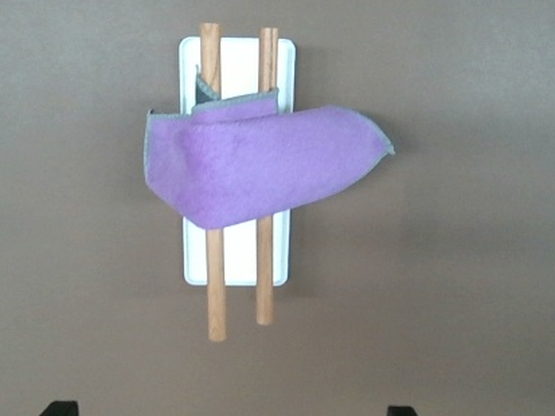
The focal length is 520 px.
| far object the towel at pixel (257, 167) vs pixel (308, 340) | pixel (308, 340) |
| far object pixel (180, 346) vs pixel (58, 35) | pixel (180, 346) |
| depth at pixel (514, 212) | 21.4 in |
| range the towel at pixel (257, 167) to pixel (58, 35) | 9.7 in |
| measured depth of pixel (31, 261) | 20.8 in |
| Euclidean distance pixel (180, 346) to pixel (31, 261) | 7.1 in |
